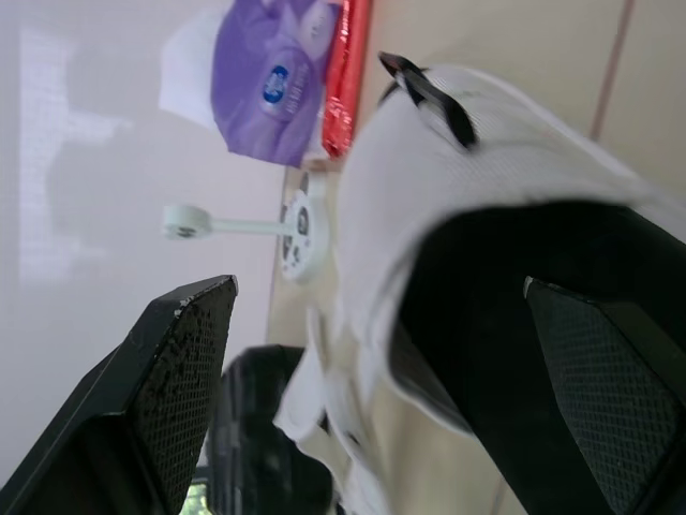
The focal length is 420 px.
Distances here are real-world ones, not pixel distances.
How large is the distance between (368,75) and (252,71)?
0.086m

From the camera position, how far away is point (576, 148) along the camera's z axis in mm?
120

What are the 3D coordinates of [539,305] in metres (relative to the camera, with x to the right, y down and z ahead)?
(0.044, 0.011, 0.094)

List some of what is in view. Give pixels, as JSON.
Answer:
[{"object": "white strap", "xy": [345, 416]}]

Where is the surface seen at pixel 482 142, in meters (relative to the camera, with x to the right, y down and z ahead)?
(0.037, -0.031, 0.113)

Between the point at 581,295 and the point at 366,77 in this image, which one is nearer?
the point at 581,295

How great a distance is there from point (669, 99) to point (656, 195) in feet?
0.087

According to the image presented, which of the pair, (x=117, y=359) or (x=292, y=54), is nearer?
(x=117, y=359)

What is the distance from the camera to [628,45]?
0.399ft

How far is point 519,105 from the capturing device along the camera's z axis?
138 millimetres

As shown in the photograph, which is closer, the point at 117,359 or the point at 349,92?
the point at 117,359

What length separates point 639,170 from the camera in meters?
0.113

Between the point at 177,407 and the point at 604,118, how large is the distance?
0.138m

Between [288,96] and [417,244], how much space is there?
24.1 centimetres

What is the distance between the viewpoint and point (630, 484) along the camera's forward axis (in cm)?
6.5

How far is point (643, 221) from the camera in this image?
10.3cm

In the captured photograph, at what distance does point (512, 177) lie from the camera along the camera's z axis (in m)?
0.102

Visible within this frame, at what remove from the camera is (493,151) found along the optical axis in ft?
0.359
